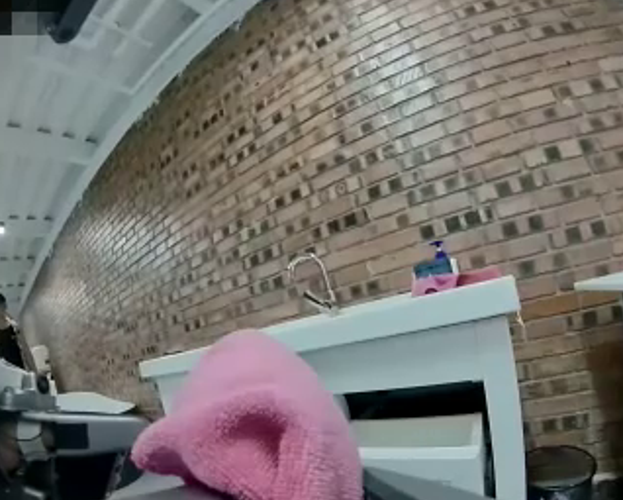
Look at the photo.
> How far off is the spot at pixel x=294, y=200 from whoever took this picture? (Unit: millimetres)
About 1194 millimetres
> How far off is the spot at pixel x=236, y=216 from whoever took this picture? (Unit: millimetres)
About 1365 millimetres
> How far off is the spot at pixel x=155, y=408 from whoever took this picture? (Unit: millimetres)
About 1714 millimetres
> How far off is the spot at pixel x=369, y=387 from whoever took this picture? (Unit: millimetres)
About 477 millimetres
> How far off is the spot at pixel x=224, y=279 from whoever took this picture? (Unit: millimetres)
About 1383 millimetres
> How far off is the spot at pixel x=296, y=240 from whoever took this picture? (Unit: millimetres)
About 1173 millimetres
